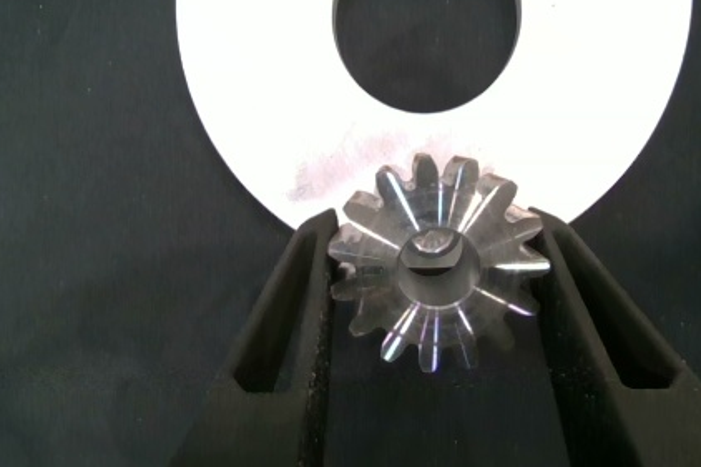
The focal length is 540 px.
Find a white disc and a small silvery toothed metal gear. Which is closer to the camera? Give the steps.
White disc: pixel (555, 128), depth: about 14.2 cm
Small silvery toothed metal gear: pixel (432, 253), depth: about 10.1 cm
Comparison: 10.1 < 14.2
Closer to the camera: small silvery toothed metal gear
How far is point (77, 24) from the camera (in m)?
0.155
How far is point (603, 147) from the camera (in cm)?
14.2
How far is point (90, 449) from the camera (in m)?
0.184
